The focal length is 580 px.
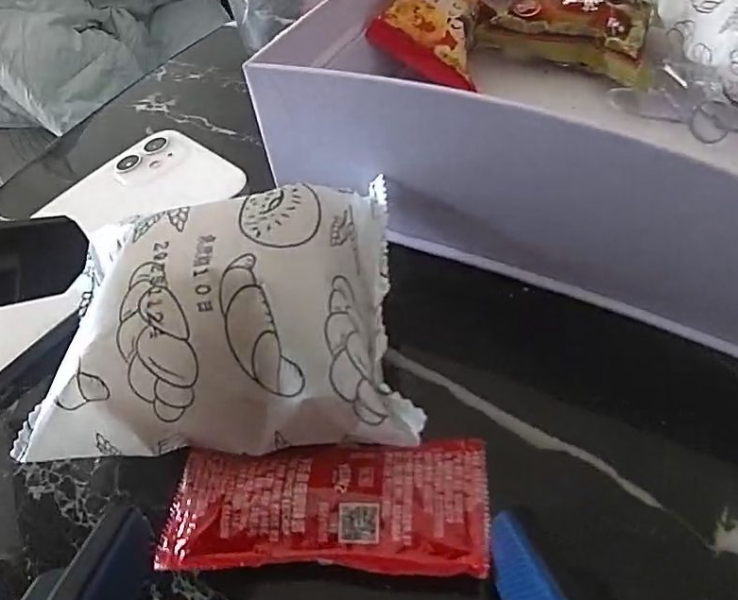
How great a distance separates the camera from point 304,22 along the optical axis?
180 millimetres

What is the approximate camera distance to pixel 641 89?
0.682ft

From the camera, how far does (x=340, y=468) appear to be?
132 millimetres

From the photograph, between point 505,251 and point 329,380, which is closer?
point 329,380

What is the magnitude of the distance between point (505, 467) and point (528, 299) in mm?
54

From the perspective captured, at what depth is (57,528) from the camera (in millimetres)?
136

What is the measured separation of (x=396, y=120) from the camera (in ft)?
0.497

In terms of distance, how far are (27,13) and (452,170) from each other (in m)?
0.663

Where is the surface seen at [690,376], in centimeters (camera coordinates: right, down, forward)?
(9.2, 1.9, 14.7)

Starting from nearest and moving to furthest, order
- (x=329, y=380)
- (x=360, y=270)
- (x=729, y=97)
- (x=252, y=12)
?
(x=329, y=380), (x=360, y=270), (x=729, y=97), (x=252, y=12)

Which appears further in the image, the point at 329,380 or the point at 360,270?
the point at 360,270

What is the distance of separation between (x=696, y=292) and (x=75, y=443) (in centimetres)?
16.8

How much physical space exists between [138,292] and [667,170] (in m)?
0.127

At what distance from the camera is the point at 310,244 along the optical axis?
13.6 centimetres

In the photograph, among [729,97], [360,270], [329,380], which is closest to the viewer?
[329,380]

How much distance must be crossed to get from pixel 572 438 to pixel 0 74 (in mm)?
697

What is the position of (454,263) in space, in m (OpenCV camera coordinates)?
(0.027, -0.012, 0.182)

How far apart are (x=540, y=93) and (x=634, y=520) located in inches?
7.08

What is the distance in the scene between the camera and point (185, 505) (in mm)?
132

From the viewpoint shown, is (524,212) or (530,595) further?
(524,212)

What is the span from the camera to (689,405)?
141mm

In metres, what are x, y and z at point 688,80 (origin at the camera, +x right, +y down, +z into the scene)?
(0.130, -0.091, 0.199)

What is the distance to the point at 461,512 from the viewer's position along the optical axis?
0.404 feet
